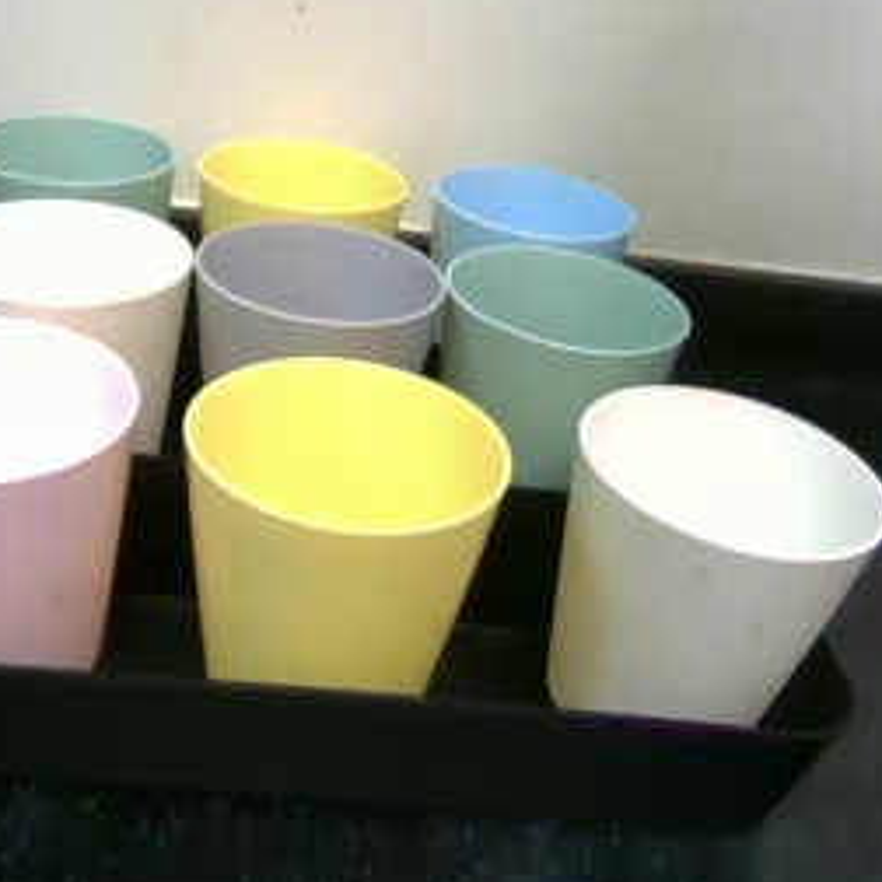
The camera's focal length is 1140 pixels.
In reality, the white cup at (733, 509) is 67 mm wide.
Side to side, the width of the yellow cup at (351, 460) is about 65 mm.
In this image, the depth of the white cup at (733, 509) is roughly 303 mm.
